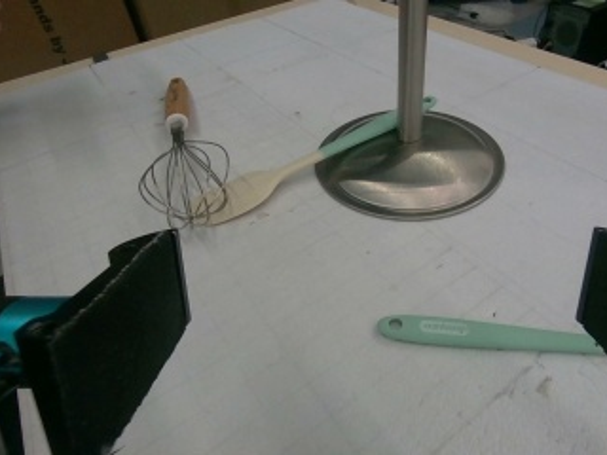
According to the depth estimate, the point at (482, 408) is 18 cm from the camera.
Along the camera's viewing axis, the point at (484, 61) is 43 cm out.
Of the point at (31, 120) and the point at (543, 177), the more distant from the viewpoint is the point at (31, 120).
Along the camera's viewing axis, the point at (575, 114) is 34 cm out.
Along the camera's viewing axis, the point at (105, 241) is 30 cm out.
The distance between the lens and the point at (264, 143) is 37 cm.
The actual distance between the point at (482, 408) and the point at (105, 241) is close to 26 cm.
